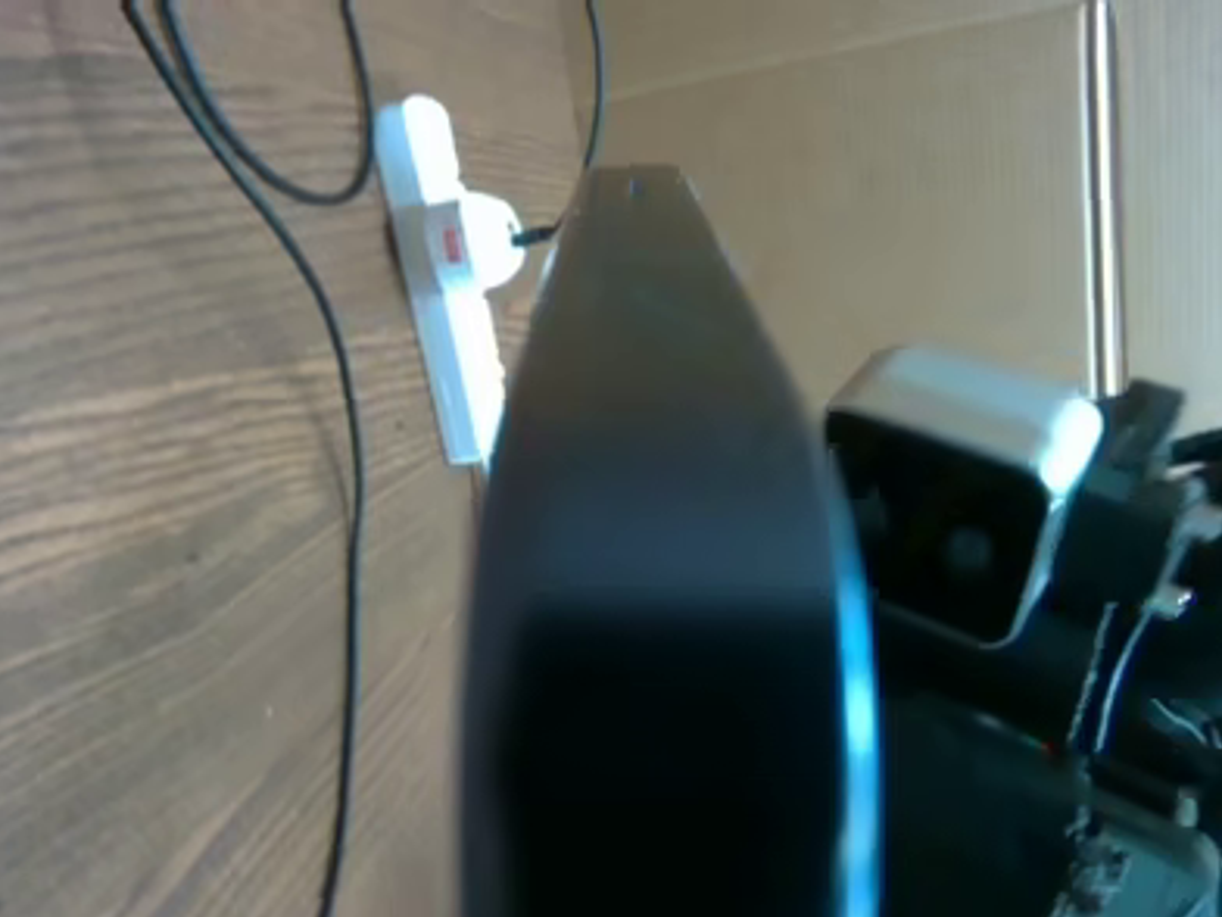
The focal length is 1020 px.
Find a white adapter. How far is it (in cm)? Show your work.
Position in the image: (459, 254)
Opposite edges: (409, 288), (521, 261)
Span in the image = √((521 - 409)² + (288 - 261)²) = 115 px
Real span ≈ 6.5 cm
Distance = focal length × real span / span in the image = 1020 × 6.5 / 115 = 57.7 cm
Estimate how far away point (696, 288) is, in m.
0.068
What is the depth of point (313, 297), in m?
0.484
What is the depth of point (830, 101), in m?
0.869
